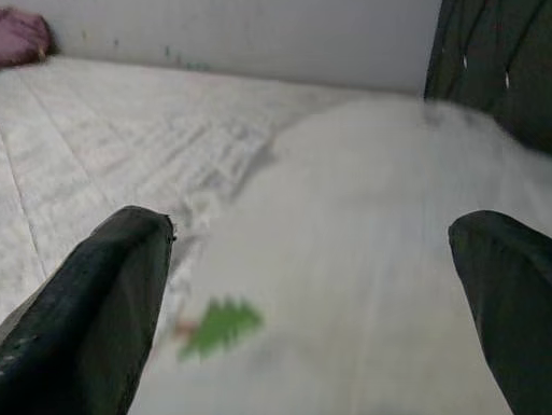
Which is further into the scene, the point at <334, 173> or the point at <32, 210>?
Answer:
the point at <32, 210>
